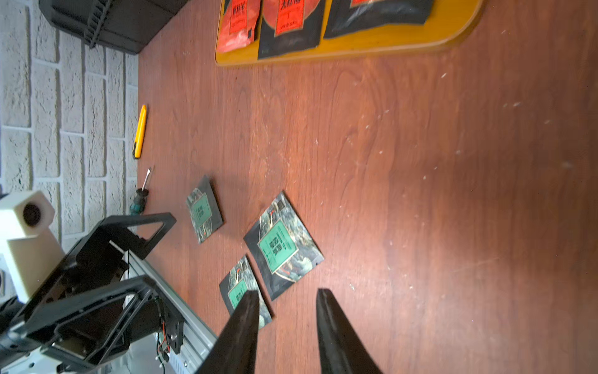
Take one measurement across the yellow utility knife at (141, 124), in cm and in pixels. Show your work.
Real span ~ 14.1 cm
Edge pixels: (135, 158), (145, 105)
Span in the image = sqrt((145 - 135)**2 + (158 - 105)**2) = 54 px
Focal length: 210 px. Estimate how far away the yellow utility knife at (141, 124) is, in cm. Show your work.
Depth = focal length * real span / span in the image = 210 * 14.1 / 54 = 54.8 cm
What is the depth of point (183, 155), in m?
0.40
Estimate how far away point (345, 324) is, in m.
0.07
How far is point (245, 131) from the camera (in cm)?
27.1
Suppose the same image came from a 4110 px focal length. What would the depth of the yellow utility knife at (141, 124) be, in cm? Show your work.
Depth = focal length * real span / span in the image = 4110 * 14.1 / 54 = 1073.2 cm
